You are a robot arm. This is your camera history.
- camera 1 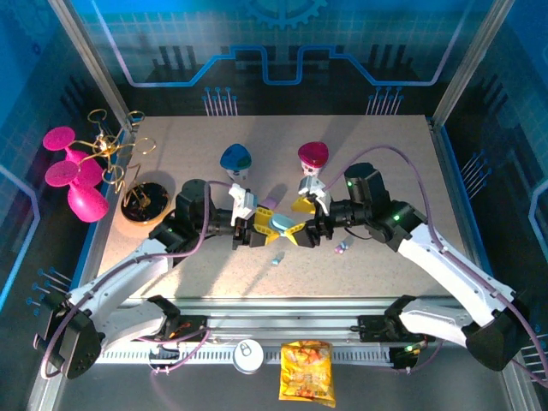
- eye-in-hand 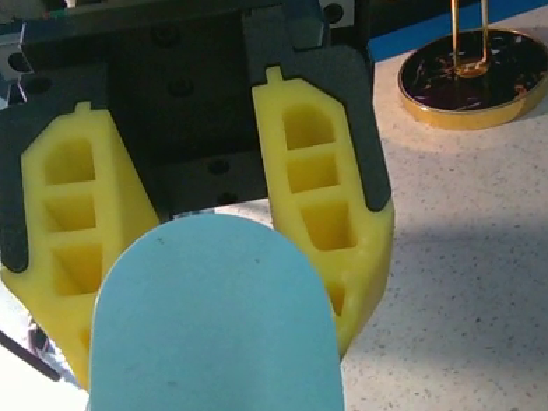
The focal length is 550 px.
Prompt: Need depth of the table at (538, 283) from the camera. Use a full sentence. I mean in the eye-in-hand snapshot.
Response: The depth at the table at (538, 283) is 397 mm.

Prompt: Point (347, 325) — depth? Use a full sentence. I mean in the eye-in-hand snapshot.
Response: In camera coordinates, point (347, 325) has a depth of 106 mm.

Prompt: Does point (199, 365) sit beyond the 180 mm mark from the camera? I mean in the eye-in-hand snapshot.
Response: no

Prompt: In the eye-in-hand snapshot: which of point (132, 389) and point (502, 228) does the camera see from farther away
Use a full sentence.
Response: In terms of distance to the camera, between point (132, 389) and point (502, 228) the larger belongs to point (502, 228).

